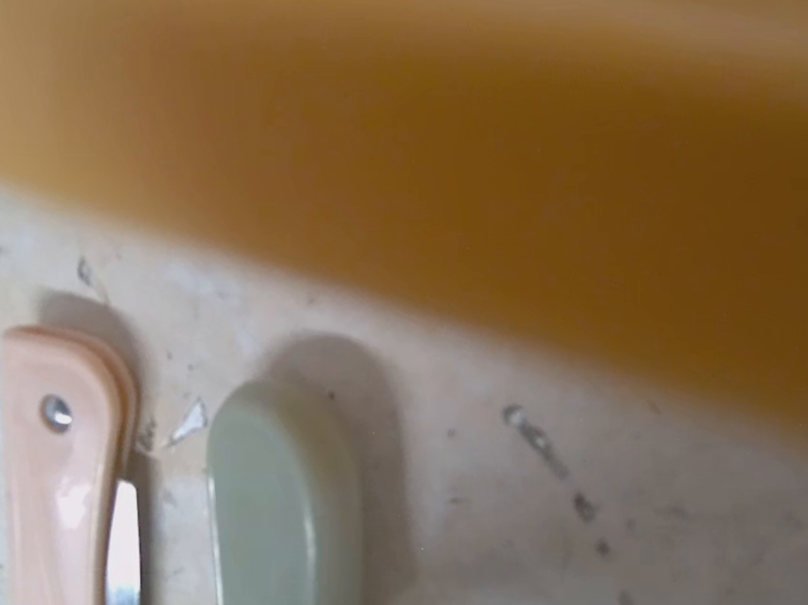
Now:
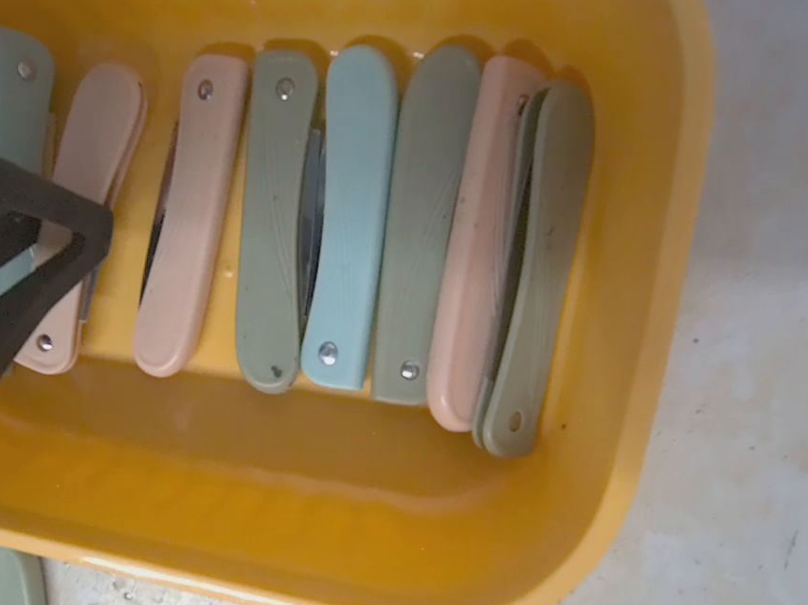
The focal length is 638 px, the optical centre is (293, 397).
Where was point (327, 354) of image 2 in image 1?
out of view
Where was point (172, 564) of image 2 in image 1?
out of view
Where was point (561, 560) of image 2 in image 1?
out of view
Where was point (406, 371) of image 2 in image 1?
out of view
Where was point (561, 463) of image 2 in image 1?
out of view
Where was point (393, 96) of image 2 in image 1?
out of view
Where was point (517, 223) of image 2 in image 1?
out of view
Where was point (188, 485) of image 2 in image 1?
out of view
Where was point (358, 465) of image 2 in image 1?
out of view
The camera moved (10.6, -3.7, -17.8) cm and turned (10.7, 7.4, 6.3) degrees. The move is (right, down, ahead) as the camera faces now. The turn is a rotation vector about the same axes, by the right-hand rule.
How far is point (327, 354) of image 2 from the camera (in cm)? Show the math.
Same point in image 1: out of view, so can't triangulate
Depth by eye ≈ 20.7 cm
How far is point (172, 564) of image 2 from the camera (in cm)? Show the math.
Same point in image 1: out of view, so can't triangulate
Depth by eye ≈ 17.6 cm
